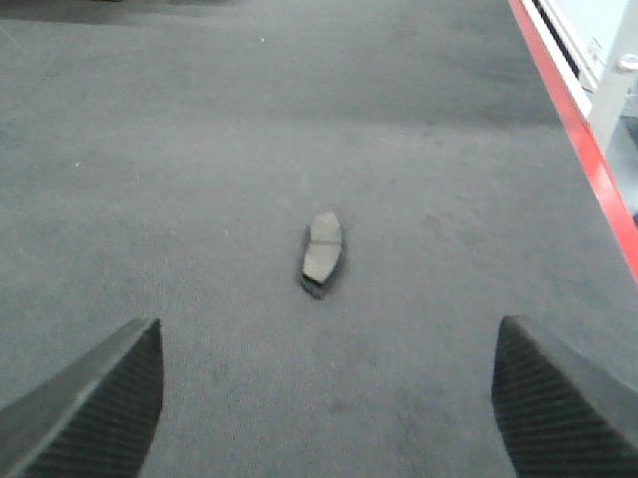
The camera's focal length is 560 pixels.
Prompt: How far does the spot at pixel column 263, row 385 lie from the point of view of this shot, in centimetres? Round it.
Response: 46 cm.

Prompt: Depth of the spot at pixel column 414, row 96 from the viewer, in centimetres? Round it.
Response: 82 cm.

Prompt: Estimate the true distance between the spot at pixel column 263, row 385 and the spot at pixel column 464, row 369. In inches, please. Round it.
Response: 6 in.

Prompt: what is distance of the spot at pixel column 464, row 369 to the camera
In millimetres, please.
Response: 469 mm.

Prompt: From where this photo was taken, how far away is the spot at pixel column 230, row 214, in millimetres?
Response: 615 mm.

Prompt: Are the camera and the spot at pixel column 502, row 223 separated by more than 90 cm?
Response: No.

